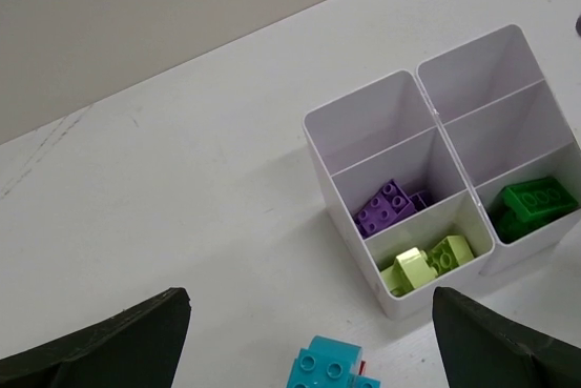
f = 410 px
In the frame, is the green brick located at [538, 199] right or left of the jaws? Answer: Right.
To end up at the green brick located at [538, 199], should the purple brick located at [389, 206] be nudged left or right? Answer: Right.
Determine whether the green lego located at [452, 251] must be displaced right or left in the image frame to align with the gripper. Answer: Left.
